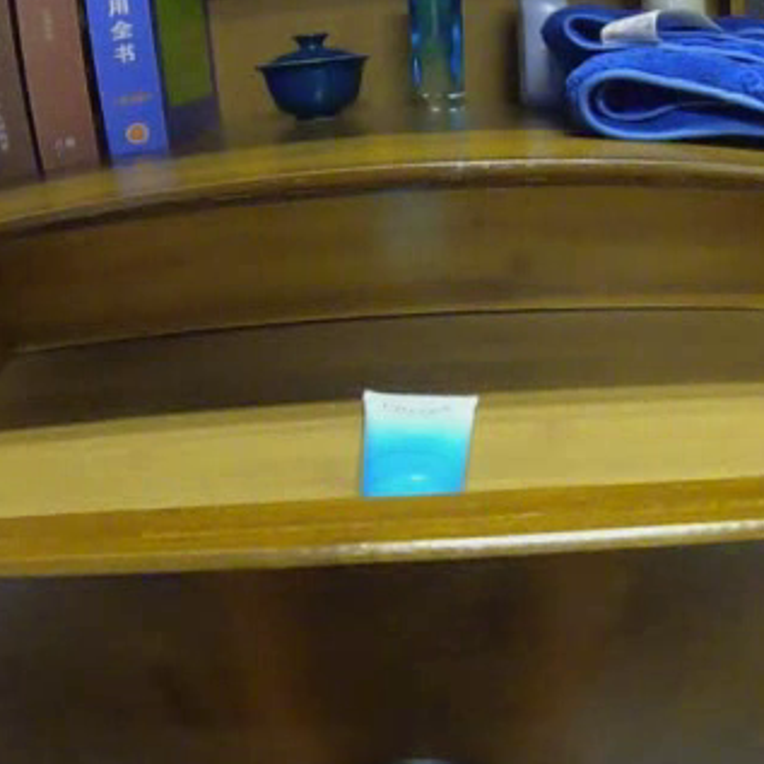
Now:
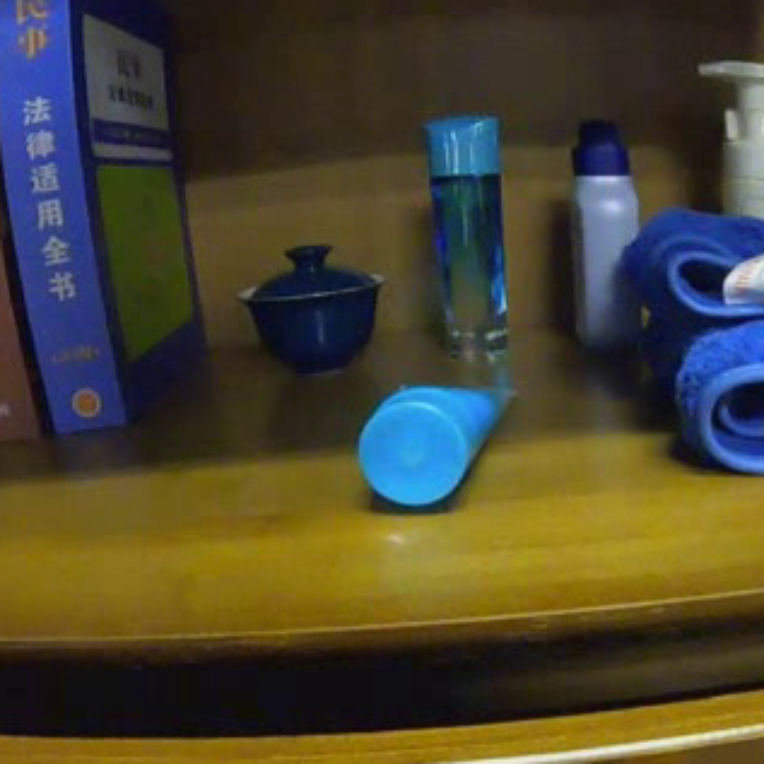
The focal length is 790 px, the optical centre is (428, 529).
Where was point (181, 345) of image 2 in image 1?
[202, 109]
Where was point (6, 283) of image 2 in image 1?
[80, 54]
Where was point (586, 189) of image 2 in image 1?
out of view
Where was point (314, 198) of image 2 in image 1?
[315, 8]
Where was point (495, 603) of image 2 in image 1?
[435, 168]
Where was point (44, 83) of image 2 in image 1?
out of view
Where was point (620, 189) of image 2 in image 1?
out of view
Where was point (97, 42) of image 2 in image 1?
out of view
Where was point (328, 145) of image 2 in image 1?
out of view
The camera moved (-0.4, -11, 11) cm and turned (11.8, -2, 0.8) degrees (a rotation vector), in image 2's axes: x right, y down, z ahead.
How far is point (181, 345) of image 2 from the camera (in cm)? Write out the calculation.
In image 1: (202, 109)
Lens distortion: too large to triangulate
Estimated depth ≈ 43.1 cm
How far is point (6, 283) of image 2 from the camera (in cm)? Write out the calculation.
In image 1: (80, 54)
Lens distortion: too large to triangulate
Estimated depth ≈ 30.2 cm
